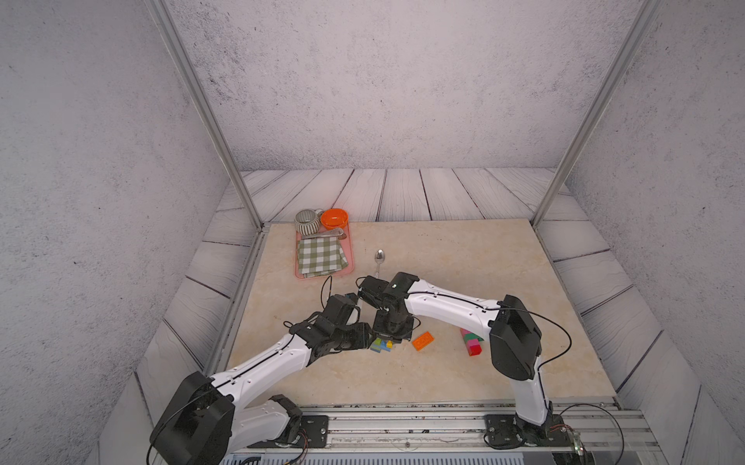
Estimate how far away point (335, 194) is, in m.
1.170
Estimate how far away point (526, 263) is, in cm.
110.4
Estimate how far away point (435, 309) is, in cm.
56.1
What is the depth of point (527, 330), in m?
0.517
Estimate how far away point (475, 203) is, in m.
1.209
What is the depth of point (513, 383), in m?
0.567
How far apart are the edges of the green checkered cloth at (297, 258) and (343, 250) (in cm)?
17.5
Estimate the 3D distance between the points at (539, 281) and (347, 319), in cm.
74.2
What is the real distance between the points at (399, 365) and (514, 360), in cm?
44.6
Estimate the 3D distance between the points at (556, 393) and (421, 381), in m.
0.367
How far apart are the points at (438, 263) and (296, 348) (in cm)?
67.3
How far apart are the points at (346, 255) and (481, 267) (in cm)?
51.1
